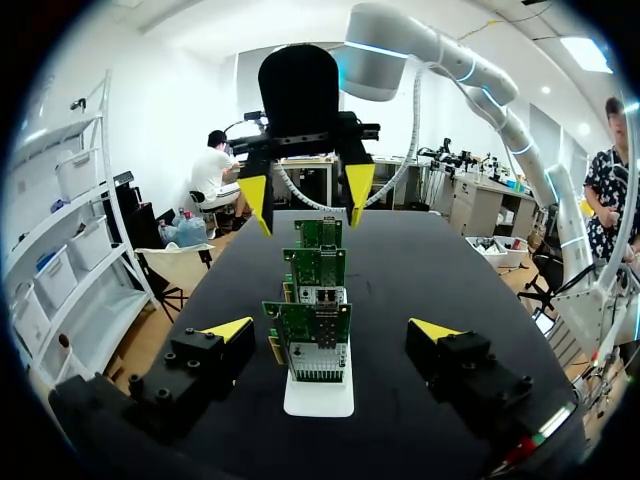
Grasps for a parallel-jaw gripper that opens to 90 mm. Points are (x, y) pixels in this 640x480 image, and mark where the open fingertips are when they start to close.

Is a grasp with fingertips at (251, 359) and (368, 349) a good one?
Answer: No

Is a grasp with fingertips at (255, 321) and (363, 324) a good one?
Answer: Yes

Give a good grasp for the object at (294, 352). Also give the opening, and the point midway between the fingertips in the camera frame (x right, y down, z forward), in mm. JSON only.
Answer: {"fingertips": [[256, 327], [359, 320]], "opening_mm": 84, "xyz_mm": [-17, 63, 156]}

